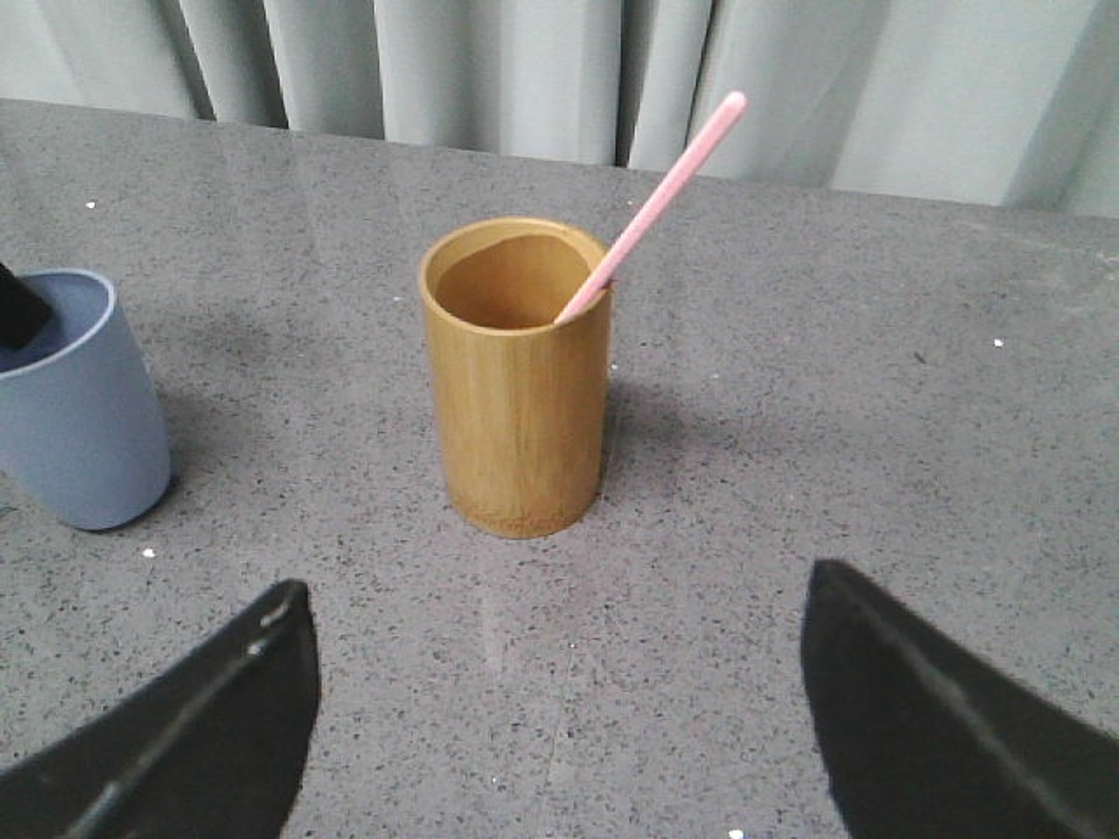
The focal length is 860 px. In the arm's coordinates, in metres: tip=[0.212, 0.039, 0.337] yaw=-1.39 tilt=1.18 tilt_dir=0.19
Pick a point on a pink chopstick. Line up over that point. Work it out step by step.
Pink chopstick: pixel (728, 112)
Going straight down, the gripper lands: below the picture
Gap right in the picture ≈ 0.054 m
Gap up in the picture ≈ 0.205 m
Picture right, in the arm's axes = (cos(yaw), sin(yaw)) = (cos(-1.39), sin(-1.39)) = (0.180, -0.984)
Picture up, in the arm's axes = (-sin(yaw), cos(yaw)) = (0.984, 0.180)
Move = gap right * picture right + gap up * picture up = 0.054 * (0.180, -0.984) + 0.205 * (0.984, 0.180) = (0.211, -0.016) m
Goal = tip + move = (0.212, 0.039) + (0.211, -0.016) = (0.423, 0.023) m
Length of the move = sqrt(0.211^2 + (-0.016)^2) = 0.212 m
Already lined up (within 0.02 m)? 0.212 >= 0.02, so no
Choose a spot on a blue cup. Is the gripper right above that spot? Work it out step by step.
Blue cup: pixel (83, 432)
Going straight down, the gripper lands: below the picture
Gap right in the picture ≈ -0.201 m
Gap up in the picture ≈ 0.188 m
Picture right, in the arm's axes = (cos(yaw), sin(yaw)) = (cos(-1.39), sin(-1.39)) = (0.180, -0.984)
Picture up, in the arm's axes = (-sin(yaw), cos(yaw)) = (0.984, 0.180)
Move = gap right * picture right + gap up * picture up = -0.201 * (0.180, -0.984) + 0.188 * (0.984, 0.180) = (0.149, 0.232) m
Goal = tip + move = (0.212, 0.039) + (0.149, 0.232) = (0.361, 0.271) m
Length of the move = sqrt(0.149^2 + 0.232^2) = 0.276 m
Lined up (within 0.02 m)? 0.276 >= 0.02, so no
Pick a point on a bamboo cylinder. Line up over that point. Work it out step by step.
Bamboo cylinder: pixel (518, 383)
Going straight down, the gripper lands: below the picture
Gap right in the picture ≈ -0.022 m
Gap up in the picture ≈ 0.188 m
Picture right, in the arm's axes = (cos(yaw), sin(yaw)) = (cos(-1.39), sin(-1.39)) = (0.180, -0.984)
Picture up, in the arm's axes = (-sin(yaw), cos(yaw)) = (0.984, 0.180)
Move = gap right * picture right + gap up * picture up = -0.022 * (0.180, -0.984) + 0.188 * (0.984, 0.180) = (0.181, 0.055) m
Goal = tip + move = (0.212, 0.039) + (0.181, 0.055) = (0.393, 0.094) m
Length of the move = sqrt(0.181^2 + 0.055^2) = 0.189 m
Already lined up (within 0.02 m)? 0.189 >= 0.02, so no
